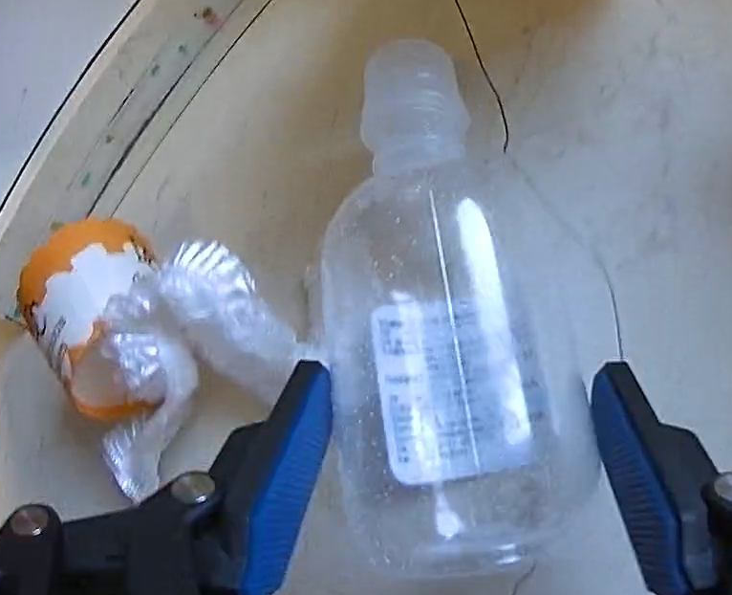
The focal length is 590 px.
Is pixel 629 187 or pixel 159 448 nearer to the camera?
pixel 629 187

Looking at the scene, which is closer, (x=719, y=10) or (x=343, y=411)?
(x=343, y=411)

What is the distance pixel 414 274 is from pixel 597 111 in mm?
83

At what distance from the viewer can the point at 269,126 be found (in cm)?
22.1

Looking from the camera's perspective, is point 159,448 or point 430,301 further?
point 159,448

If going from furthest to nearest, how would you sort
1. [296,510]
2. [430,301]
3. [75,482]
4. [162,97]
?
[162,97]
[75,482]
[430,301]
[296,510]

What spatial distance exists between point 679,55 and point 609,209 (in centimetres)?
5.6

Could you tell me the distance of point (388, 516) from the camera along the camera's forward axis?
0.11m

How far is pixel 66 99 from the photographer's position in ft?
0.79

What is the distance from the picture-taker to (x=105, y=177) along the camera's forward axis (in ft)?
0.86

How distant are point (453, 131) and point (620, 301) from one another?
6.3cm

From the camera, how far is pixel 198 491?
85 mm

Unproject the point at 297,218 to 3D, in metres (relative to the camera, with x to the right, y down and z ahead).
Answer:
(-0.024, -0.027, 0.200)

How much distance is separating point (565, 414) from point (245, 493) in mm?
64

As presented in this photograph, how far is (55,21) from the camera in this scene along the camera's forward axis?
0.707 feet

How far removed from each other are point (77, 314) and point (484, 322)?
124 mm

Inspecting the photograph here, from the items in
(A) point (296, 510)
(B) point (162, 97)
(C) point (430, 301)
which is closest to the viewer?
(A) point (296, 510)

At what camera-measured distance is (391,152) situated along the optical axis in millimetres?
149

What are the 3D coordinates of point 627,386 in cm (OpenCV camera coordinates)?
(4.9, 1.8, 10.2)

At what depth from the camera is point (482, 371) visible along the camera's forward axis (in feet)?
0.37

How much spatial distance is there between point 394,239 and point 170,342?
0.08 m

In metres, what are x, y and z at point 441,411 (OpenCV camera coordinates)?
(0.014, 0.022, 0.112)

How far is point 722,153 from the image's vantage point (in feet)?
0.44
